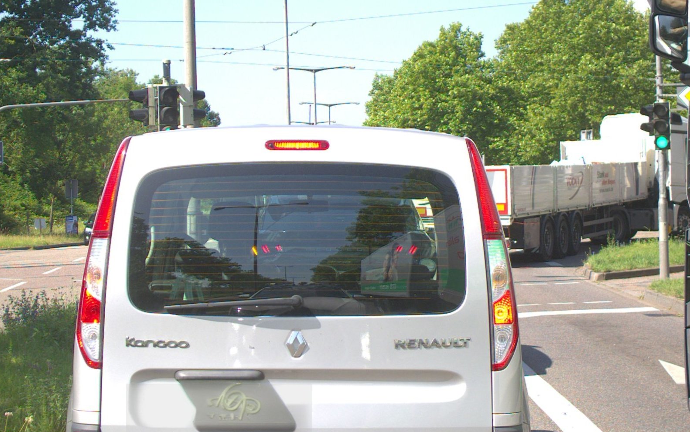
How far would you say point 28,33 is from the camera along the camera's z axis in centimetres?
7236

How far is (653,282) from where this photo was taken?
26.6 m

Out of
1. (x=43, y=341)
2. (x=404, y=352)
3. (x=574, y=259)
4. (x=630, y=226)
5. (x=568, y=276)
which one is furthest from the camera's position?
(x=630, y=226)

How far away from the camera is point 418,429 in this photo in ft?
17.4

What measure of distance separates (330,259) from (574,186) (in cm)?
3016

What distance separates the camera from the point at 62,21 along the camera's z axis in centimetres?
7317

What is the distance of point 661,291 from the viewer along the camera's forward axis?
2263cm

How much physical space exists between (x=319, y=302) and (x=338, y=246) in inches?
8.7

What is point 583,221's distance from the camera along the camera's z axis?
118 feet

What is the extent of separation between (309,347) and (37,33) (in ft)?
215

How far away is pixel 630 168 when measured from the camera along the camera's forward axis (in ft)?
133

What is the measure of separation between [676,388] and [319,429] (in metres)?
7.37

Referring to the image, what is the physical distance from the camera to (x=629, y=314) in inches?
799

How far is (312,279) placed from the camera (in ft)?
19.6

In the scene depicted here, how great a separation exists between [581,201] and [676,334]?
18.3 metres

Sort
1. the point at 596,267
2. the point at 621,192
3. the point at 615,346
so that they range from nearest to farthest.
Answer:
the point at 615,346, the point at 596,267, the point at 621,192

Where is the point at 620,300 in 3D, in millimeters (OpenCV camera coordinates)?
(4208, 1282, 22894)

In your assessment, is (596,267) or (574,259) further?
(574,259)

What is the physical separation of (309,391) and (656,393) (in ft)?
24.2

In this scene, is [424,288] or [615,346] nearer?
[424,288]

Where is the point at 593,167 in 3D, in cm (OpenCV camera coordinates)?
(604, -116, 3650)

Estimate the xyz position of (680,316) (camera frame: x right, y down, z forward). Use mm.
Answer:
(4574, 1350, 20431)

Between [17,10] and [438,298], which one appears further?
[17,10]
